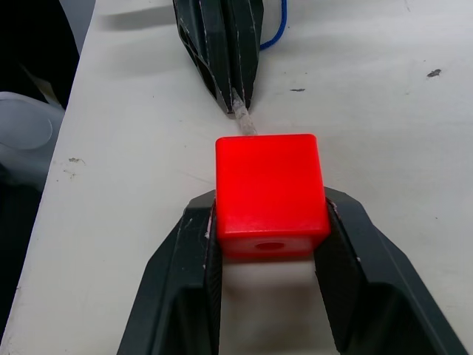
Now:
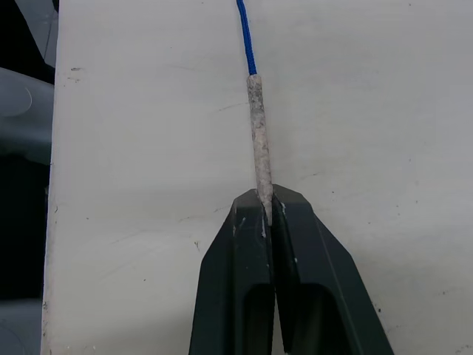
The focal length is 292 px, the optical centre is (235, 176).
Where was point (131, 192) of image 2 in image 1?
[102, 346]
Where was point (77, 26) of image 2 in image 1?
[87, 105]
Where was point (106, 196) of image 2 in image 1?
[72, 345]
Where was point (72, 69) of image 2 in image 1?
[71, 159]
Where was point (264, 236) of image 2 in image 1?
on the gripper
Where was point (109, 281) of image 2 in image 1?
out of view
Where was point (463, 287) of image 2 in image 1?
out of view
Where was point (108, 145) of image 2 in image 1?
[88, 271]
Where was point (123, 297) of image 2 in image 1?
out of view
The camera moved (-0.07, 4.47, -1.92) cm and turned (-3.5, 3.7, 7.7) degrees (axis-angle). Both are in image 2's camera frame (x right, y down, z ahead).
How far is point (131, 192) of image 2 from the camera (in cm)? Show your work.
Match in image 1: (102, 346)
Lens distortion: small
With the camera's turn undone = (102, 346) rotated by (3.5, -3.7, -7.7) degrees = (107, 345)
Disparity in y = 345 - 192 = 153 px
Pixels from centre = 345 - 176 = 169 px
Depth = (focal length · move down - pixels from centre · move ahead) / disparity = (292 · 4.47 - 169 · (-1.92)) / 153 = (1305.24 - (-324.48)) / 153 = 1629.72 / 153 = 10.7 cm
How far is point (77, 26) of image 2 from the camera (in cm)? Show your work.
Match in image 1: (87, 105)
Lens distortion: small
With the camera's turn undone = (87, 105) rotated by (3.5, -3.7, -7.7) degrees = (50, 106)
Disparity in y = 106 - 26 = 80 px
Pixels from centre = 106 - 176 = -70 px
Depth = (focal length · move down - pixels from centre · move ahead) / disparity = (292 · 4.47 - (-70) · (-1.92)) / 80 = (1305.24 - 134.4) / 80 = 1170.84 / 80 = 14.6 cm
